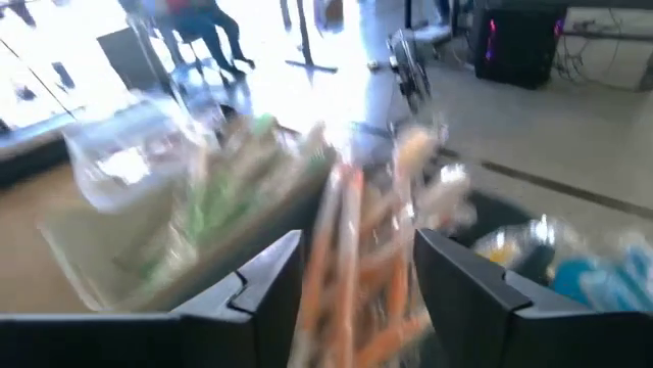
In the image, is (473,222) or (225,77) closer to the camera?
(473,222)

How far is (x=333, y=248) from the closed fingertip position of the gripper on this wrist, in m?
0.091

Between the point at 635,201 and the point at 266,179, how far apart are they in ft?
5.792

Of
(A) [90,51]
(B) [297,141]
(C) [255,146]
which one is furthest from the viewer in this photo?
(A) [90,51]

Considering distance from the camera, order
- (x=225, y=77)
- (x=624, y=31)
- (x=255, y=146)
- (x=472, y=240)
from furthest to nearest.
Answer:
1. (x=225, y=77)
2. (x=624, y=31)
3. (x=255, y=146)
4. (x=472, y=240)

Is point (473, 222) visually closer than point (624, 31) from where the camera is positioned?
Yes

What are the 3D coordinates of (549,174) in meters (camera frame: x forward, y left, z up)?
(1.617, -1.064, 0.049)

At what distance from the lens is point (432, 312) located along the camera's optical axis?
0.304 ft

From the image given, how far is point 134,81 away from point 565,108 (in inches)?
124.83

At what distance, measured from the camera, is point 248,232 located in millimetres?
200

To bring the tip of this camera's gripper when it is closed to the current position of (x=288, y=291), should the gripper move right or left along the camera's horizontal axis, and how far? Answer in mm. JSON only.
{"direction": "left", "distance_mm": 22}

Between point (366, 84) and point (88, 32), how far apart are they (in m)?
2.142

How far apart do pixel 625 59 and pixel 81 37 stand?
156.71 inches

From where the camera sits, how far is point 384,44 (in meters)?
3.349

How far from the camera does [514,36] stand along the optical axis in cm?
228.5

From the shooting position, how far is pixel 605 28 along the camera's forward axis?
227.6 centimetres

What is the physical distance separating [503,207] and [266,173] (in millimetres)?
185

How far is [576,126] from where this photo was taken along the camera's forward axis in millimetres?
1905

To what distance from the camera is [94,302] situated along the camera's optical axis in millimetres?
181

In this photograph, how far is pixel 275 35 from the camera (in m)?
3.692

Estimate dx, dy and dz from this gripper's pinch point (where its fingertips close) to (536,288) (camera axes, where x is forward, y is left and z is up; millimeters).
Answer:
(-43, -30, -2)

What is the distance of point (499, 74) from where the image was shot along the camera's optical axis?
2489 millimetres

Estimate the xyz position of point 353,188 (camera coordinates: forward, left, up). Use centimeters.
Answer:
(21.2, -1.3, -0.3)

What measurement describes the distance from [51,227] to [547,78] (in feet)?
9.365

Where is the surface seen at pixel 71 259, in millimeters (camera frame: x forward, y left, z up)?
(215, 172, -49)

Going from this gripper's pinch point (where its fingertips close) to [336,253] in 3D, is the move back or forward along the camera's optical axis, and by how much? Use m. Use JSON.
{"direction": "forward", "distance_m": 0.086}
